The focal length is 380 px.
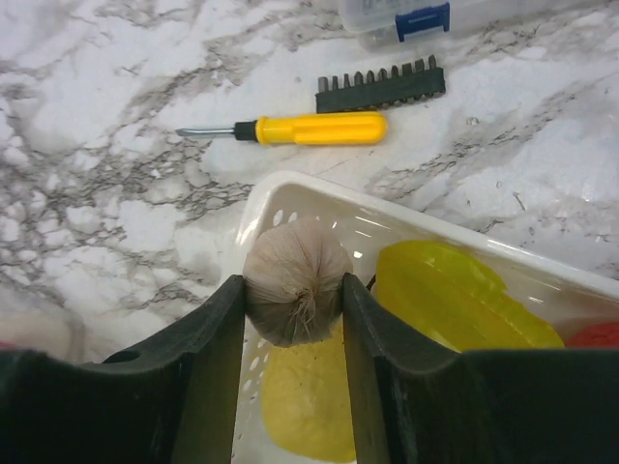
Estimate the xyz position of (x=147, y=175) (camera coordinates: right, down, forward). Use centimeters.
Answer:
(-12.8, -4.6, 29.4)

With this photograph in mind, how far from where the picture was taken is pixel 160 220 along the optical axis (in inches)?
11.43

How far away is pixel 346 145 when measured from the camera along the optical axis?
24.2cm

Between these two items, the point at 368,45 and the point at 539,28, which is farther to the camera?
the point at 368,45

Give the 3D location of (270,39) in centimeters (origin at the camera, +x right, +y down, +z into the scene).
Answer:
(-2.9, -13.4, 26.0)

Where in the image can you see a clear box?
(423,20)

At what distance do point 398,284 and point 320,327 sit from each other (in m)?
0.066

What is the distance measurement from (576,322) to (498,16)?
17.3 centimetres

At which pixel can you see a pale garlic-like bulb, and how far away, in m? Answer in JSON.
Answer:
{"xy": [294, 291], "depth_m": 0.129}

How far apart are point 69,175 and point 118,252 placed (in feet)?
0.280

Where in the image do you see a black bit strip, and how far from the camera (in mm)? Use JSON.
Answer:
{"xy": [381, 89], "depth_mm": 228}

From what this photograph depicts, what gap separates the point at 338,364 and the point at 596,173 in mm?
167

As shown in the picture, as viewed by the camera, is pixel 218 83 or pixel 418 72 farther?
pixel 218 83

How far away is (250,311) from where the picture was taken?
0.435ft

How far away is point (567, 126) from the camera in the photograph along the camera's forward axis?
7.95 inches

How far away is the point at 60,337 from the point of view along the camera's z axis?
0.325 meters

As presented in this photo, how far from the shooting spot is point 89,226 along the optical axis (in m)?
0.314

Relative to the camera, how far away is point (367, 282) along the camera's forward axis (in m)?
0.235

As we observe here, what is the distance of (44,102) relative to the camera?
1.087ft

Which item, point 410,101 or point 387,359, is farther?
point 410,101

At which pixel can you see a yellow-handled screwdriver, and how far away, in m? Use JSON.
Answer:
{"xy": [319, 129], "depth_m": 0.231}
